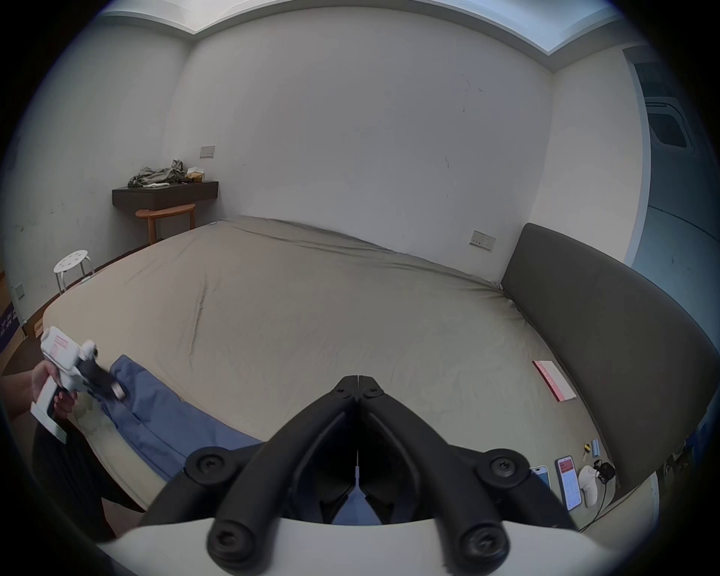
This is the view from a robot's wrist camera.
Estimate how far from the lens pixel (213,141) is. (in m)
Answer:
1.166 m
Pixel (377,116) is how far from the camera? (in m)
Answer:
1.025 m
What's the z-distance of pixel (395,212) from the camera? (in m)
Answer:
1.278 m
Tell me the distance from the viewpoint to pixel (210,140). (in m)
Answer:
1.161 m
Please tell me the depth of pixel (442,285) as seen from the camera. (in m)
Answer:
1.040 m
